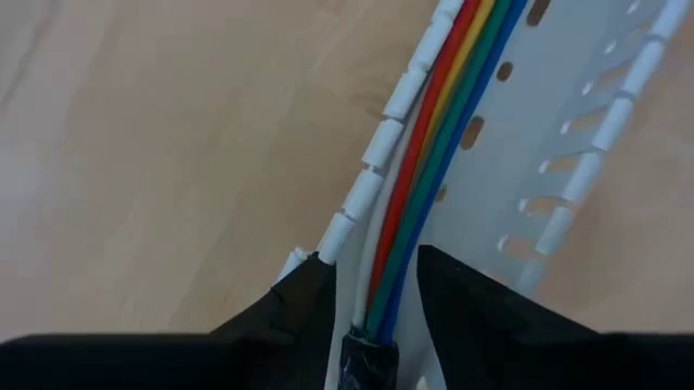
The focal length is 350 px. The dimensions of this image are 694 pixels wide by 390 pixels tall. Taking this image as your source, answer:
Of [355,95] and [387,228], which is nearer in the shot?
[387,228]

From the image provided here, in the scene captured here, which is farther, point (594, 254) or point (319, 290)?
point (594, 254)

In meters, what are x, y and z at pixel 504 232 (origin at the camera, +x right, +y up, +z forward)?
(0.064, -0.014, 0.143)

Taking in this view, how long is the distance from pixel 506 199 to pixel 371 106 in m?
0.067

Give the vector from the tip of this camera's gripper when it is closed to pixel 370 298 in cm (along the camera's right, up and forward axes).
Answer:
(-0.4, -1.3, 0.1)

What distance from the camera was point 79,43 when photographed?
15.0 cm

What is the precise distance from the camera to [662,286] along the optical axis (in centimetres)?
14.1

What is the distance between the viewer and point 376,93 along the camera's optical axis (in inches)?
5.66

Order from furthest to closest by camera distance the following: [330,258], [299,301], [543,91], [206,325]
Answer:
[206,325]
[543,91]
[330,258]
[299,301]

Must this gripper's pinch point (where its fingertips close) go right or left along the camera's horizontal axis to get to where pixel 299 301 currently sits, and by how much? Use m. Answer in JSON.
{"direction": "left", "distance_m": 0.020}

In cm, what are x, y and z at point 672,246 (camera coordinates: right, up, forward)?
(13.0, -1.9, 14.0)

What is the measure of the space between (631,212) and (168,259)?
198 mm

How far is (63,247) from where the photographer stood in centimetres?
16.1

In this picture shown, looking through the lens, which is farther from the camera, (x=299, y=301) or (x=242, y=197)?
(x=242, y=197)

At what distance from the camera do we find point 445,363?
8.5cm

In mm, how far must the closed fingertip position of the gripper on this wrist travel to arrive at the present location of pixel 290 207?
58

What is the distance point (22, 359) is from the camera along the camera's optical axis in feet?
0.115

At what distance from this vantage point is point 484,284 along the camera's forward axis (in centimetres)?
7.7

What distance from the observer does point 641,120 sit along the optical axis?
5.34 inches

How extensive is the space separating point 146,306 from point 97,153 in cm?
7.3

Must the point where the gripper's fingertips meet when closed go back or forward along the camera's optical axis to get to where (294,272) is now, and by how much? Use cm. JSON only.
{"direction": "back", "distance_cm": 2.7}

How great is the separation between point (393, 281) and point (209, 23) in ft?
0.419

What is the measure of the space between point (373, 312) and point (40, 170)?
0.162m

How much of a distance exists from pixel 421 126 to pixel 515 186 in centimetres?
6.1

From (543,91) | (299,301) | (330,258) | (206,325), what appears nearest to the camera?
(299,301)

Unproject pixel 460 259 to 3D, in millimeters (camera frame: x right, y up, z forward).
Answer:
(46, -25, 144)

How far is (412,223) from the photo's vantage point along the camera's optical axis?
0.109 meters
